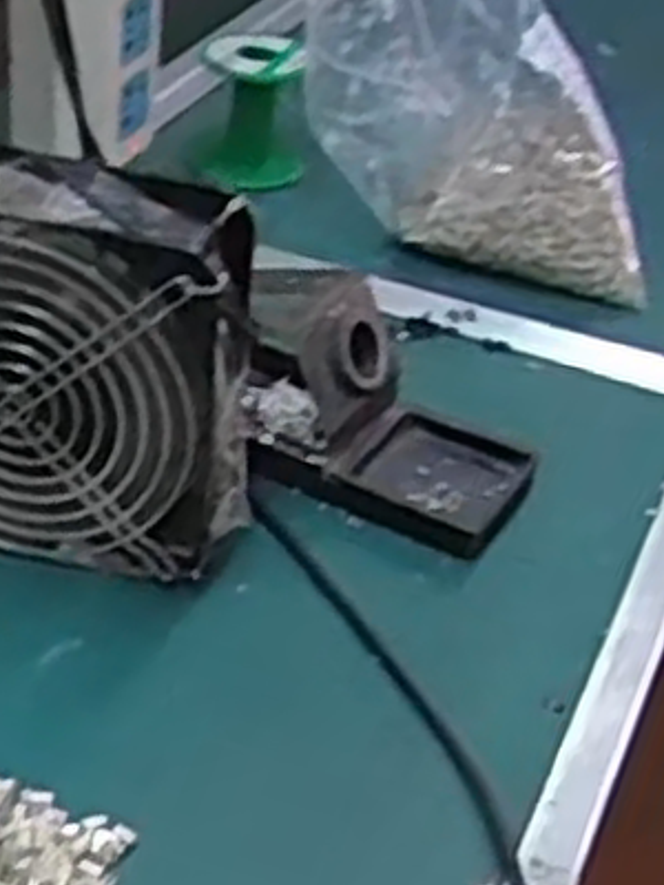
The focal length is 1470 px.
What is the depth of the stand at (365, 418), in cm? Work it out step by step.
Opposite edges: (254, 344), (536, 469)
Real span ≈ 13.4 cm
Span in the image = √((536 - 254)² + (469 - 344)²) = 308 px
Depth = focal length × real span / span in the image = 1470 × 13.4 / 308 = 64.0 cm
